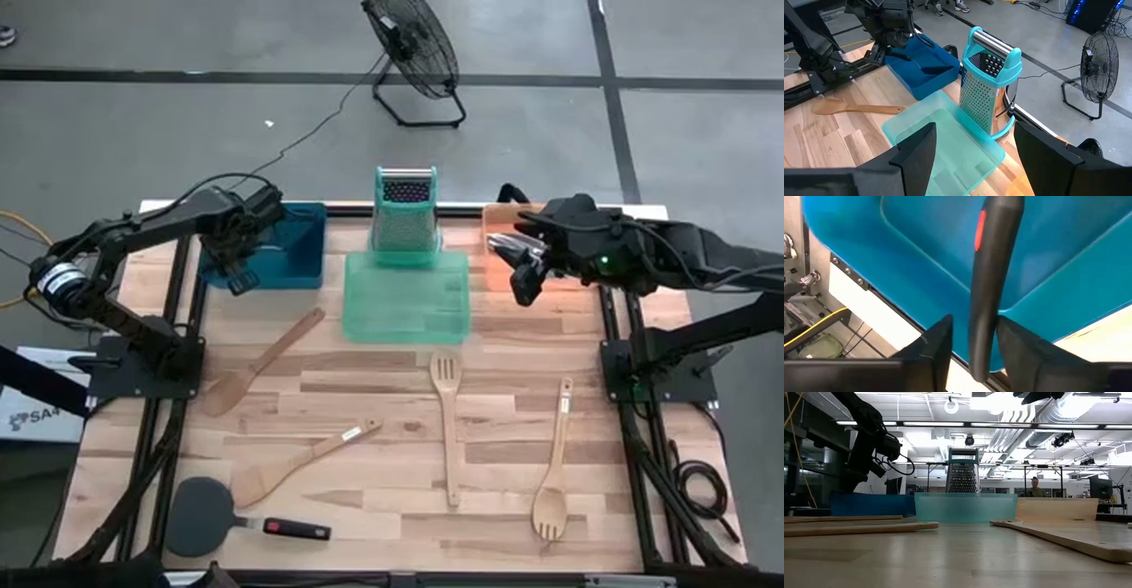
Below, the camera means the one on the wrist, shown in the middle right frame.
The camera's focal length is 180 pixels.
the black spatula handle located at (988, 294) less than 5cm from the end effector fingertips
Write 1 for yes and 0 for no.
1

